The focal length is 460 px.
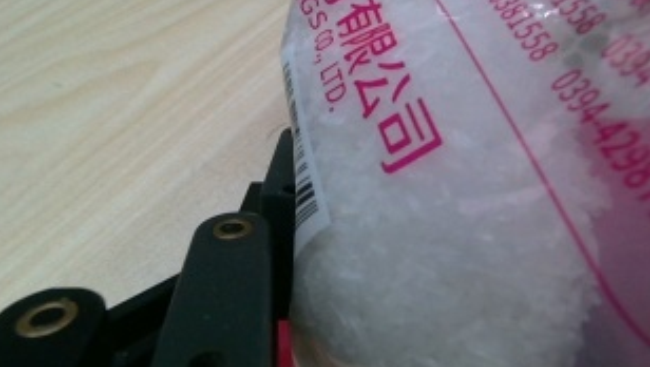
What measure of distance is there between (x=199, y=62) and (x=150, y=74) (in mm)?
19

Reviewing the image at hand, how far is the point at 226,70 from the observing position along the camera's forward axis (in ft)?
0.60

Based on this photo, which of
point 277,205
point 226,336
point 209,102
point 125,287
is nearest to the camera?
point 226,336

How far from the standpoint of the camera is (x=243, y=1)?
0.671 ft

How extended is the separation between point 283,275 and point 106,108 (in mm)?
123

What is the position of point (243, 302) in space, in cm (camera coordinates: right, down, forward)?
(-1.1, 1.6, 6.3)

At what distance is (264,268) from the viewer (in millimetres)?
70

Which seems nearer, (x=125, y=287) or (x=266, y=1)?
(x=125, y=287)

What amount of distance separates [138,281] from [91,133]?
0.06 m

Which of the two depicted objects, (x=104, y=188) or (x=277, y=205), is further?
(x=104, y=188)

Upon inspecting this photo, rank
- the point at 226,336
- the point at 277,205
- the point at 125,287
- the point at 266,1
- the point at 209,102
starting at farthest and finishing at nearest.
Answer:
the point at 266,1
the point at 209,102
the point at 125,287
the point at 277,205
the point at 226,336

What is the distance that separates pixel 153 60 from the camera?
0.610 ft

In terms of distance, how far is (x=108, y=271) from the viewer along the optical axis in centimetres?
14.3

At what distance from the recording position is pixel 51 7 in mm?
201

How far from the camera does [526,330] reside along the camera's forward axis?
58 mm

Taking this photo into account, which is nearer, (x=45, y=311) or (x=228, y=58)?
(x=45, y=311)

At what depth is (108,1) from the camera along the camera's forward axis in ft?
0.67

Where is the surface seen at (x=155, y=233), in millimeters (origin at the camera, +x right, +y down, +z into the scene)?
(-53, 16, 149)

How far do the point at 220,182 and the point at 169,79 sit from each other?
0.05 m

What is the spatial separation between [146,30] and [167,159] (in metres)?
0.07

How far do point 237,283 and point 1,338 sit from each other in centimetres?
2.8

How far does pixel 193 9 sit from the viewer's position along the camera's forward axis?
201 millimetres

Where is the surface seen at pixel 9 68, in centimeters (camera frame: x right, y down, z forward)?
(-12.2, -4.5, 18.3)
